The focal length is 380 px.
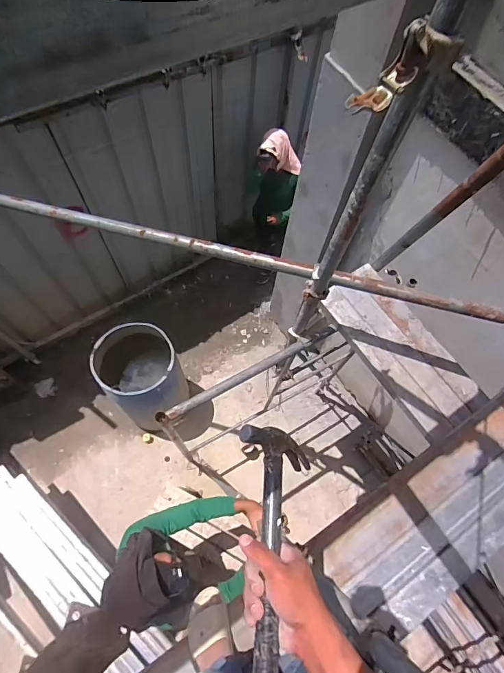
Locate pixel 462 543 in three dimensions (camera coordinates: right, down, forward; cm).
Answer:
(69.0, 67.6, 126.4)

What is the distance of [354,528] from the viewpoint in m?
1.259

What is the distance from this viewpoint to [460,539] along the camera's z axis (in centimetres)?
126.7

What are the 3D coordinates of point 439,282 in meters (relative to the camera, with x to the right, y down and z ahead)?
(0.893, -0.258, 1.818)

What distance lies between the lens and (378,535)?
1253 millimetres

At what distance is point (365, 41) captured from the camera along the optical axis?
138.5 cm

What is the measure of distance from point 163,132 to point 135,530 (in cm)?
229.5

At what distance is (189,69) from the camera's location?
2.120 metres

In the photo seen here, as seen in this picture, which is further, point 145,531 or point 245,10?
point 245,10

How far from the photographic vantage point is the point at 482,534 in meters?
1.278

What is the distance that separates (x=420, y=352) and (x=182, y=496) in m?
1.792

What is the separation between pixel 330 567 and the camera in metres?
1.210

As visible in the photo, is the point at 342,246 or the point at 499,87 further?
the point at 499,87

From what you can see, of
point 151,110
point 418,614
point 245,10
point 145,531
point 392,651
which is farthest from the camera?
point 151,110

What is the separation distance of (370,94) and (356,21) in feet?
3.619

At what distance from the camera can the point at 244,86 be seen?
2.474m

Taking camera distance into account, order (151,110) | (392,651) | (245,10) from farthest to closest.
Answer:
(151,110)
(245,10)
(392,651)

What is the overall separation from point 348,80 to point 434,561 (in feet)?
5.935

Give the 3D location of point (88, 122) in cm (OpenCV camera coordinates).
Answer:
(-91.9, -120.4, 215.7)

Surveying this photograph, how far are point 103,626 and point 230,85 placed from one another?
2727mm

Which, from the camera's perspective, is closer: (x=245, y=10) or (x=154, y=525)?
(x=154, y=525)

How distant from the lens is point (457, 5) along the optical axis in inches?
20.23

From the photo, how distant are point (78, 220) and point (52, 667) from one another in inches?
51.38
